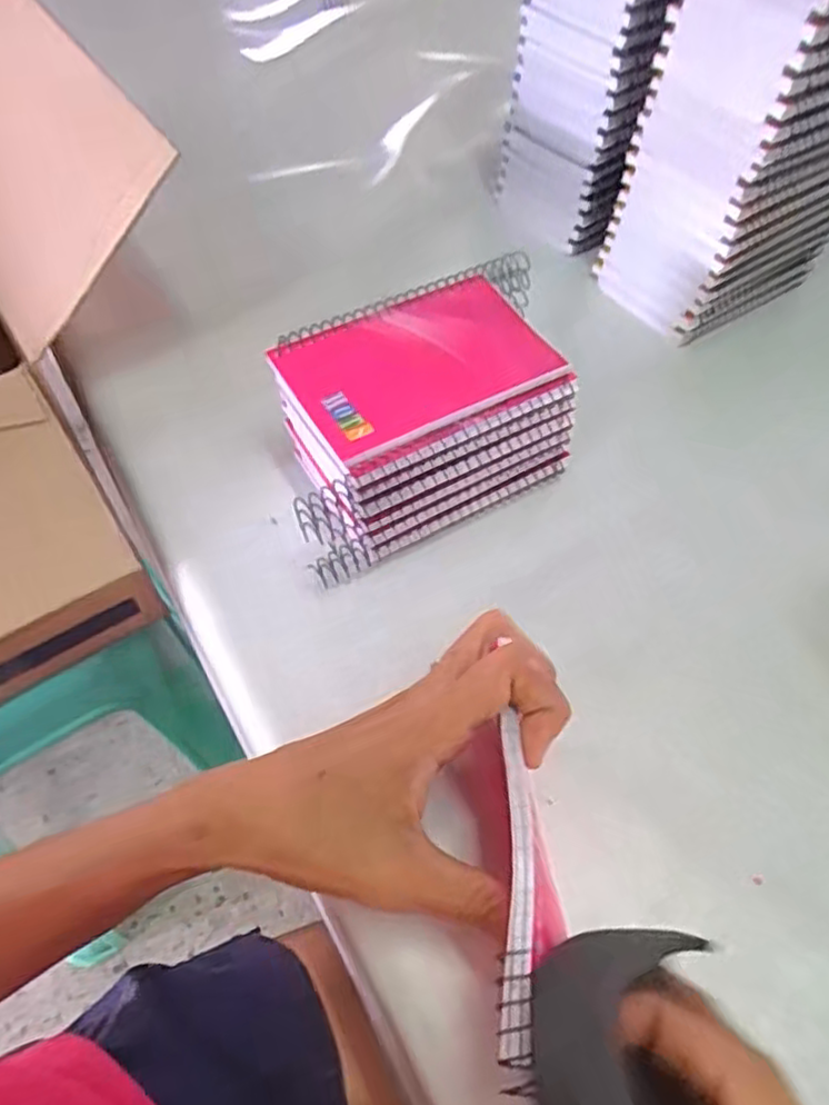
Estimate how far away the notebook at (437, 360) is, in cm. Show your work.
Opposite edges: (299, 413), (520, 315)
Real size ≈ 12.2 cm
Size in the image = √((520 - 299)² + (413 - 315)²) = 242 px
Focal length ≈ 730 px
Distance = focal length × real size / size in the image = 730 × 12.2 / 242 = 36.8 cm
